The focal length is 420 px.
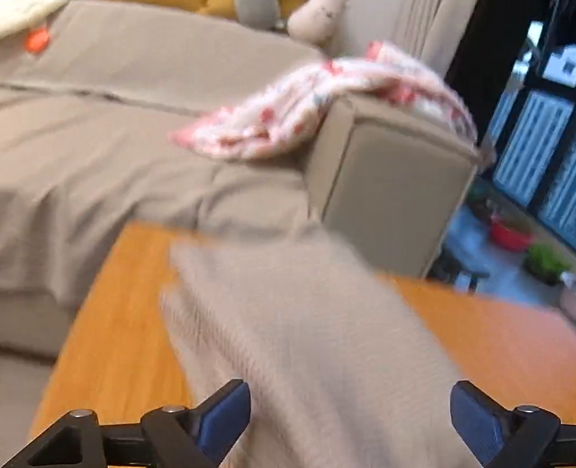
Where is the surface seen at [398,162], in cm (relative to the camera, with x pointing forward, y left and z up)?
(65.5, -17.4, 11.7)

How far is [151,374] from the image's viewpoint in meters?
0.23

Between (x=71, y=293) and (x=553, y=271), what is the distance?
233.5cm

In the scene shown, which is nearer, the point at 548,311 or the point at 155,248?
the point at 155,248

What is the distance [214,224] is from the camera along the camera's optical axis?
0.65 metres

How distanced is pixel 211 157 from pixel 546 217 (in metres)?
2.71

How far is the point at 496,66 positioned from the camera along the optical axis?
109.5 cm

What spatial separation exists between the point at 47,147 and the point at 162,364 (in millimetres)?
618

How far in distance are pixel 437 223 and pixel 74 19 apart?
1.12m

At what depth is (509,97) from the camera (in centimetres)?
315.3

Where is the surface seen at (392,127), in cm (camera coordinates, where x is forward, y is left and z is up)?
(63.5, -15.8, 16.9)

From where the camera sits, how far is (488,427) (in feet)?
0.31

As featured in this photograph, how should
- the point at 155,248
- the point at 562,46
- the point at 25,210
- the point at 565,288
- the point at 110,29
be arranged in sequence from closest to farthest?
the point at 155,248, the point at 25,210, the point at 110,29, the point at 565,288, the point at 562,46

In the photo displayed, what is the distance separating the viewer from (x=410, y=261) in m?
0.75

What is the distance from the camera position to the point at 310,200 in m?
0.75

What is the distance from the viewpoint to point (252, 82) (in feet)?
3.75

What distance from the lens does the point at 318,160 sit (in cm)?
76.7

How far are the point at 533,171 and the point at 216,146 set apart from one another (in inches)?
111.63

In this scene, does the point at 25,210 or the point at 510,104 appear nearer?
the point at 25,210

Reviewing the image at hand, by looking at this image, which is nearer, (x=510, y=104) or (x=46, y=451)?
(x=46, y=451)

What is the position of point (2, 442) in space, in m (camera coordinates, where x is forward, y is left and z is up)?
(0.587, 0.559, -0.361)

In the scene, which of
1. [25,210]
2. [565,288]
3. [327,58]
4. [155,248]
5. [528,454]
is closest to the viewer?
[528,454]

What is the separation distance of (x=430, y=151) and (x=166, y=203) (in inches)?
16.71
